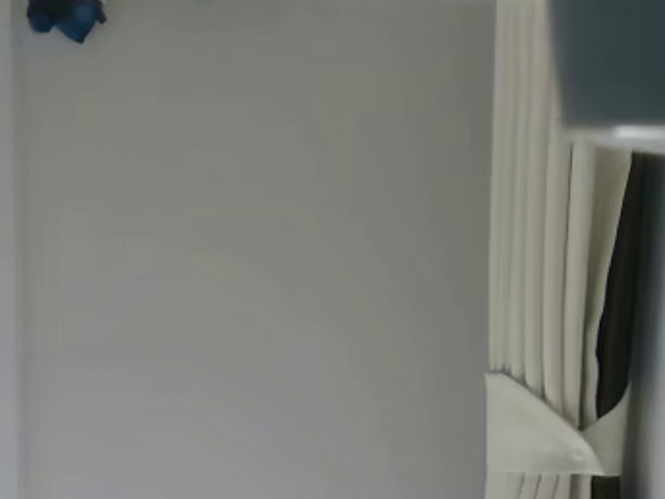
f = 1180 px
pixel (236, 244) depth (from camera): 143 cm.
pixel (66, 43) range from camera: 143 cm.
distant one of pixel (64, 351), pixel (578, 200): Pixel (64, 351).
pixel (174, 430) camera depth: 144 cm.
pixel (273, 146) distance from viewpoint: 143 cm.
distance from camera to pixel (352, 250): 143 cm.
